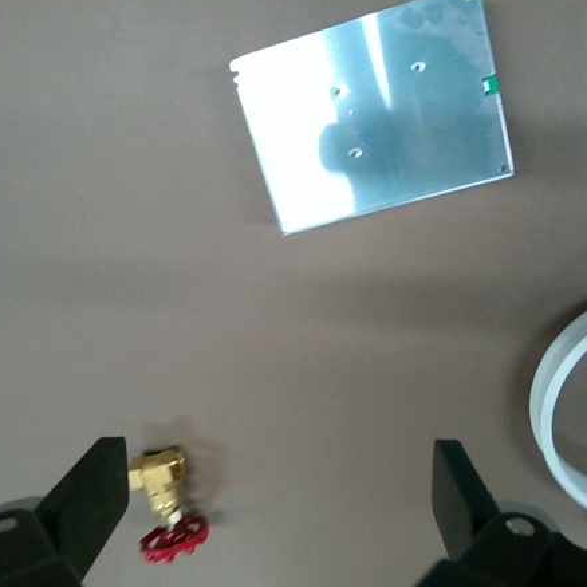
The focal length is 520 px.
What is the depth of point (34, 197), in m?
0.35
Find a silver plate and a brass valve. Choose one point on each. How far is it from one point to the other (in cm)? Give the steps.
Silver plate: at (375, 110), depth ≈ 27.1 cm
Brass valve: at (157, 473), depth ≈ 37.9 cm
Offset in the image plane ≈ 27.5 cm
Depth offset = 37.9 - 27.1 = 10.8 cm
Total distance = sqrt(offset in the image plane^2 + depth offset^2) = sqrt(27.5^2 + 10.8^2) = 29.5 cm
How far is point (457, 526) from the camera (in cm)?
12.4
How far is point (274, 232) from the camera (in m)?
0.34
